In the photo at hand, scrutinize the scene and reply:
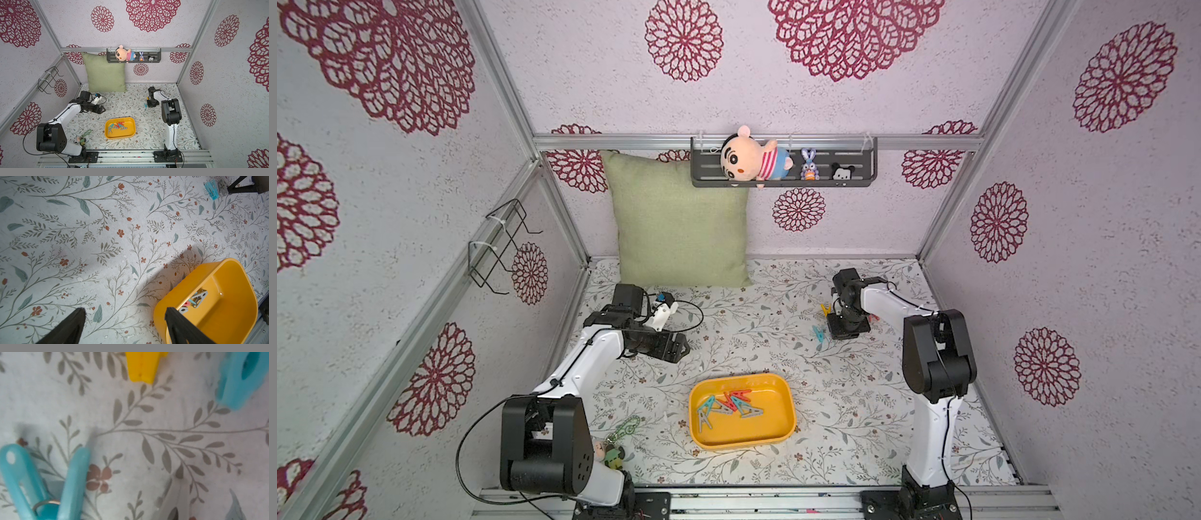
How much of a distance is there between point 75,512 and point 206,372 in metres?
0.077

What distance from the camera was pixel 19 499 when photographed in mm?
93

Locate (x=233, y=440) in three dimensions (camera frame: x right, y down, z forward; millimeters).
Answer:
(43, 2, 83)

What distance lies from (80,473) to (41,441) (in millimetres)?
20

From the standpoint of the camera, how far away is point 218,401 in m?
0.076

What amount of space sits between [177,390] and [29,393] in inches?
2.27

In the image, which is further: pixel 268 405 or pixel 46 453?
pixel 46 453

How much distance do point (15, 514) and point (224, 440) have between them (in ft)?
0.329

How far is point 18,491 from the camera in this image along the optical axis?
0.093m

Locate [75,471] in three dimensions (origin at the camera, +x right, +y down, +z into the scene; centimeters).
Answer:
(-2.3, 1.4, 9.1)

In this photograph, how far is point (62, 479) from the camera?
100mm

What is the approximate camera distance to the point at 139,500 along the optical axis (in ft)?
0.316

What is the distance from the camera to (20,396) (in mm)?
94

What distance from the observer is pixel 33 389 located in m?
0.093

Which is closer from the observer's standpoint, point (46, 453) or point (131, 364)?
point (131, 364)

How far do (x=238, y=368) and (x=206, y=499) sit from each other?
0.055 meters

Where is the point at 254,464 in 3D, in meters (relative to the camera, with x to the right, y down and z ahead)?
(0.054, 0.012, 0.084)

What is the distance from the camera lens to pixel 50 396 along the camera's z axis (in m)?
0.092

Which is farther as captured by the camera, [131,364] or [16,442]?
[16,442]

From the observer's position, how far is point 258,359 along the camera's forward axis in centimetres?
6.5
